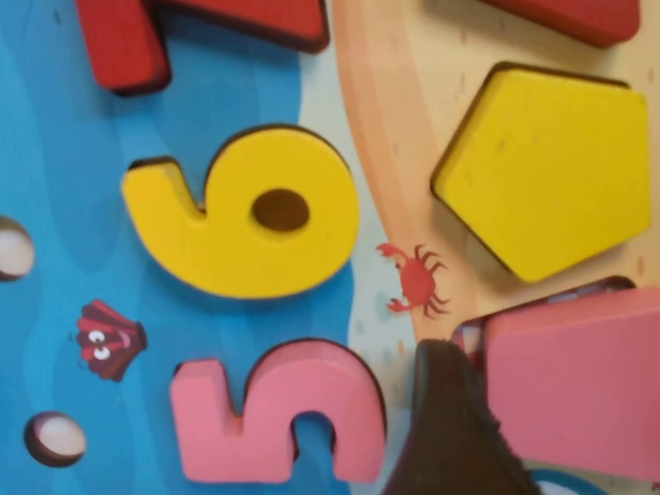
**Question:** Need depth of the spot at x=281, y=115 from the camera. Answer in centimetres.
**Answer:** Approx. 11.2 centimetres

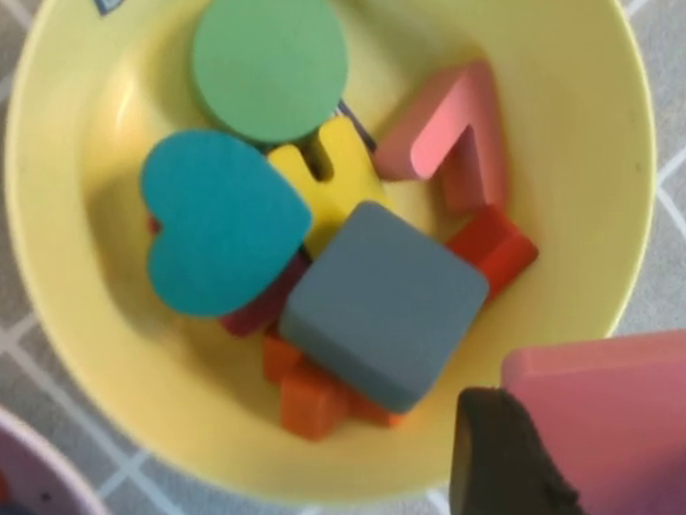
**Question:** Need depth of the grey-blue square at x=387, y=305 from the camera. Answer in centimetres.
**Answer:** Approx. 15.5 centimetres

